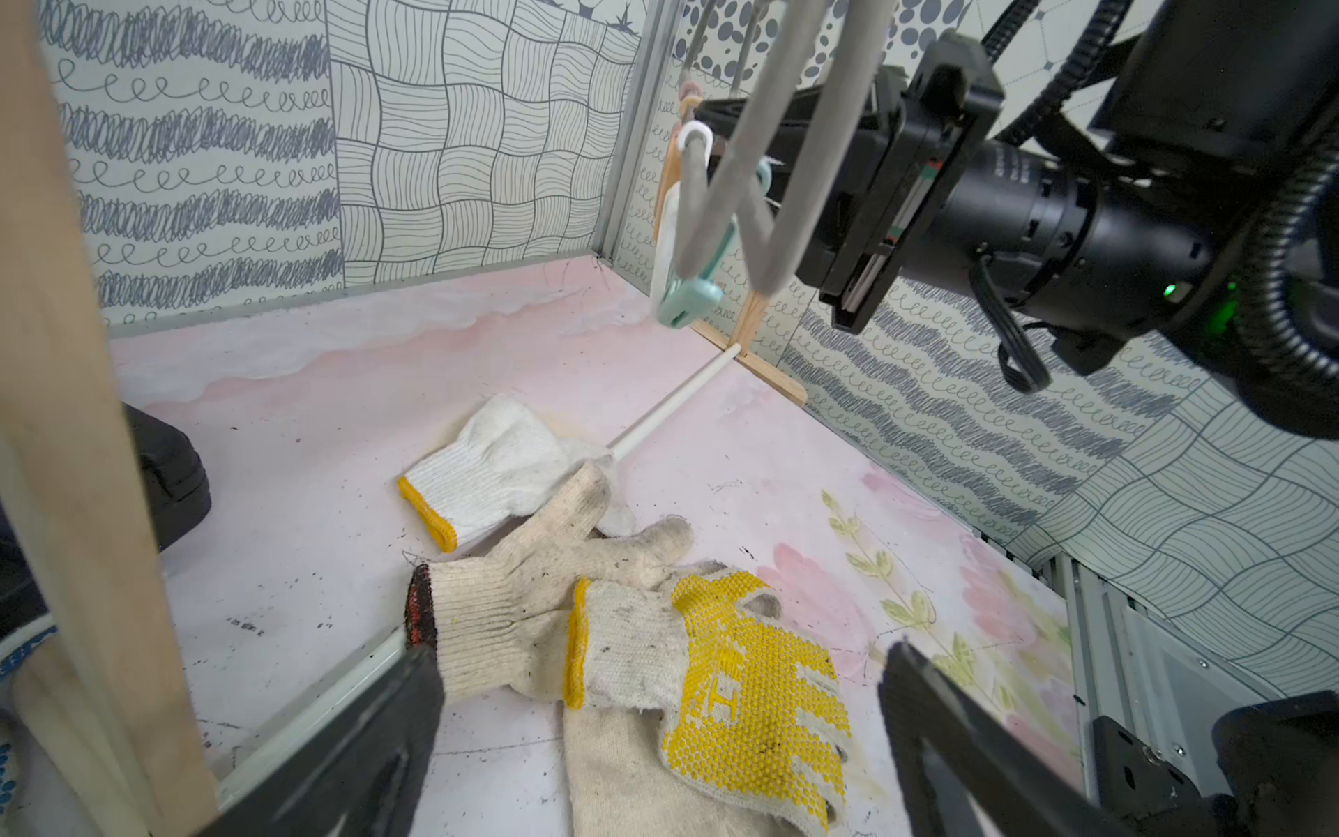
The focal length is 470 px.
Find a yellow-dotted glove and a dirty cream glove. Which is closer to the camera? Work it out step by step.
Yellow-dotted glove: pixel (690, 649), depth ≈ 27.2 cm
Dirty cream glove: pixel (490, 478), depth ≈ 32.6 cm
Compare the depths: 27.2 < 32.6
Closer: yellow-dotted glove
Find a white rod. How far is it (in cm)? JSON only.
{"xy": [653, 420], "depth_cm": 46.7}
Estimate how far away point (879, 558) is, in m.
0.442
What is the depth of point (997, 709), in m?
0.361
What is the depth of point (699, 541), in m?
0.383
